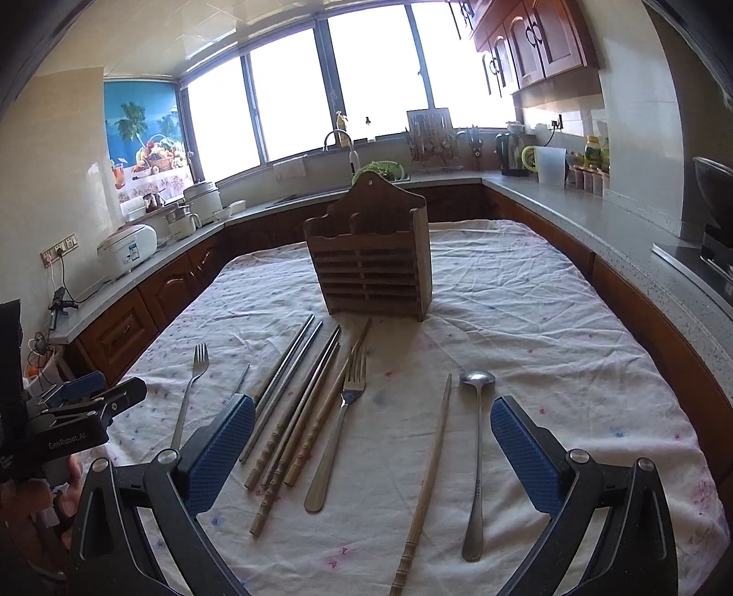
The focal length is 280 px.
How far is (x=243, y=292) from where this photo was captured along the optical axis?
0.554m

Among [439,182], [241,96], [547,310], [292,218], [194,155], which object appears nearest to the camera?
[547,310]

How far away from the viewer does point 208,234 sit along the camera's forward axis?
131.3cm

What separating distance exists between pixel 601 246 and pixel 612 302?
99 millimetres

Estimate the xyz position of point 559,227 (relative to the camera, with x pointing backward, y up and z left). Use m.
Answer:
(-0.514, 0.198, -0.423)

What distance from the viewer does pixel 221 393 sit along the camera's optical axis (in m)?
0.295

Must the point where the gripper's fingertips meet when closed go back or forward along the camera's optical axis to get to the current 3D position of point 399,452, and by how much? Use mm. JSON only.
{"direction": "forward", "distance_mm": 78}

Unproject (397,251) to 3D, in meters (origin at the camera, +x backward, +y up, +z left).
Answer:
(-0.319, 0.072, -0.029)

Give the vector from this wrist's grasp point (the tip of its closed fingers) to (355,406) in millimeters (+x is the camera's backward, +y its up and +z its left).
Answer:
(-128, -50, 17)

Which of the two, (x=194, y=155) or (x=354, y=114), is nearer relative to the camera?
(x=354, y=114)

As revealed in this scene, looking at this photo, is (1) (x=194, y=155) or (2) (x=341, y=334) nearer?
(2) (x=341, y=334)

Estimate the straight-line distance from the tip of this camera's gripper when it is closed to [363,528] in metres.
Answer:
0.115

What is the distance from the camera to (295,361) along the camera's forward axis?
12.83 inches

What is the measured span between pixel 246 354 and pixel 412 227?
0.884 ft

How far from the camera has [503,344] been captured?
0.286 metres

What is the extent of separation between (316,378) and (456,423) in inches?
6.05

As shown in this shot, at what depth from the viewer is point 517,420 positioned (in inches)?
3.31

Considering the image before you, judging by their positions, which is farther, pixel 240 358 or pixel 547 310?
pixel 240 358

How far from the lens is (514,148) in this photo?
1.088m

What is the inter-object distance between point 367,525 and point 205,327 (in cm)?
43.2

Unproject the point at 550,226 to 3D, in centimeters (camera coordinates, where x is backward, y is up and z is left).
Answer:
(-56.2, 21.4, -43.4)

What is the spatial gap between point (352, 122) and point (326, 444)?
6.803 ft

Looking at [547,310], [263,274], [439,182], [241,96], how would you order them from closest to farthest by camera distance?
[547,310], [263,274], [439,182], [241,96]

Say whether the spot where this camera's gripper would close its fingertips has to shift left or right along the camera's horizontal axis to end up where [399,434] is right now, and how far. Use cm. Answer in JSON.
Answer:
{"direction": "right", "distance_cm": 2.2}

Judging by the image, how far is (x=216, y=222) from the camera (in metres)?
1.571

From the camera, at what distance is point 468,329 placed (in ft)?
1.054

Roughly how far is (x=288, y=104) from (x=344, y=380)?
2.250 meters
